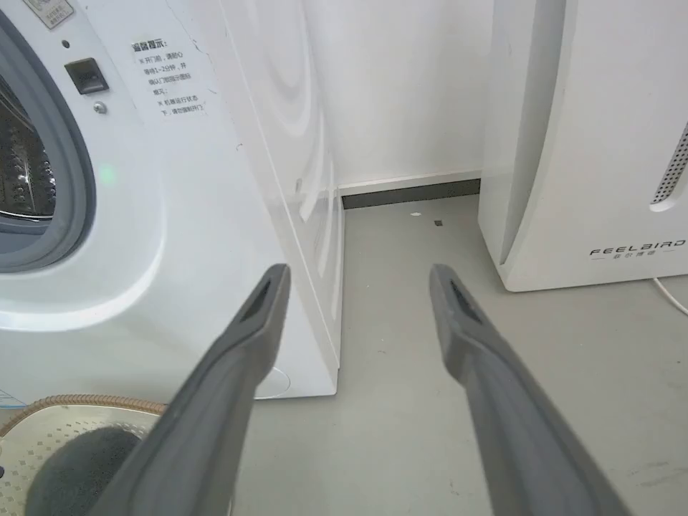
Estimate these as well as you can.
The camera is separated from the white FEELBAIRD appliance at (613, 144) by 403mm.
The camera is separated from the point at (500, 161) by 540mm.
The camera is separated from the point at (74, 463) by 407mm.
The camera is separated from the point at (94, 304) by 413mm.
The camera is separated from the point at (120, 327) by 412mm.
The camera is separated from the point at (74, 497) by 381mm.
